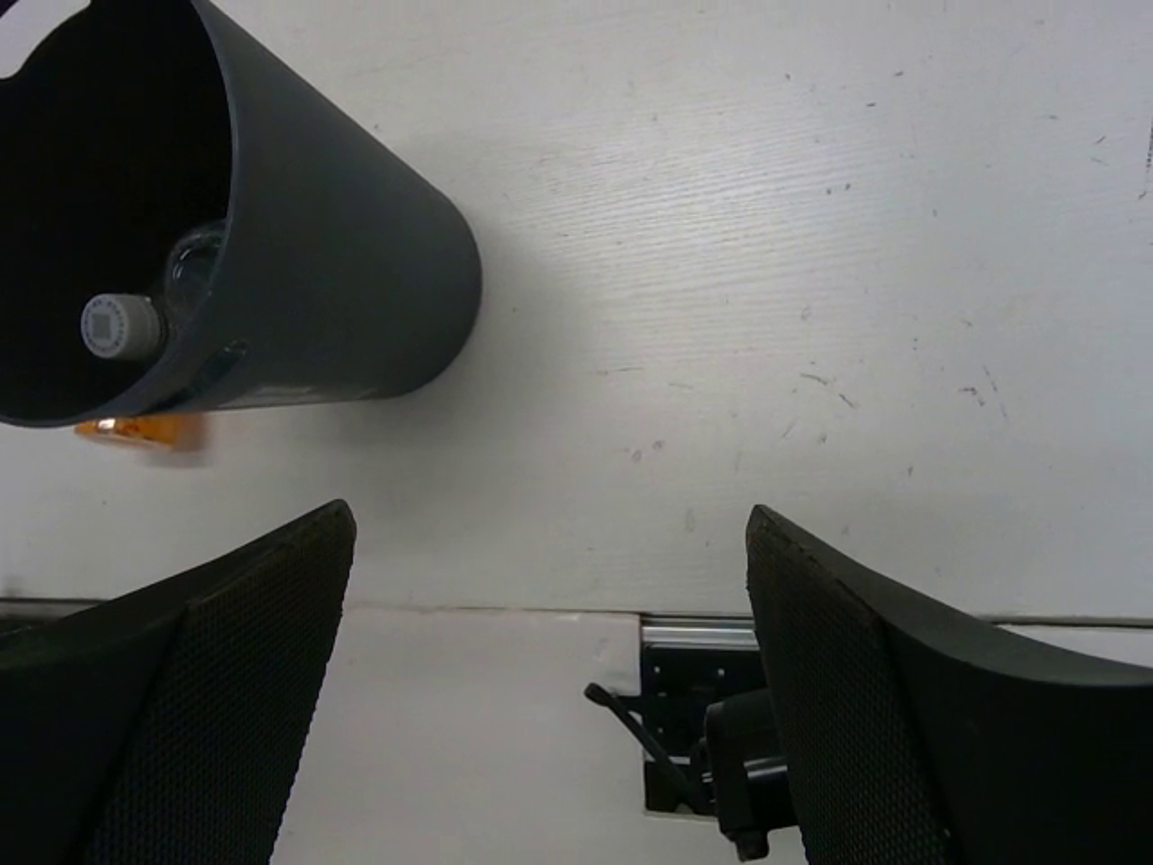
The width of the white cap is 35 mm.
